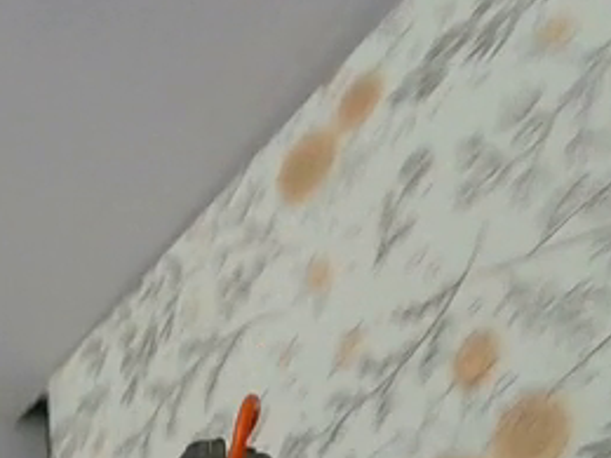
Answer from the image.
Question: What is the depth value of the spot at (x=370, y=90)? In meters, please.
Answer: I'd say 0.450 meters.

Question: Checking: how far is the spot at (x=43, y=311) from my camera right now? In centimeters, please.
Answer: It's roughly 55.3 centimeters from the lens.

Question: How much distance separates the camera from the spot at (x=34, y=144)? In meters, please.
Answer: Somewhere near 0.483 meters.

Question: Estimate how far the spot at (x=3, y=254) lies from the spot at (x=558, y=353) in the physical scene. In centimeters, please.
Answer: I get 33.6 centimeters.

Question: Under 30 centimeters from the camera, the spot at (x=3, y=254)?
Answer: no

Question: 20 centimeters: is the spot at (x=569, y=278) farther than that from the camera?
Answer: yes

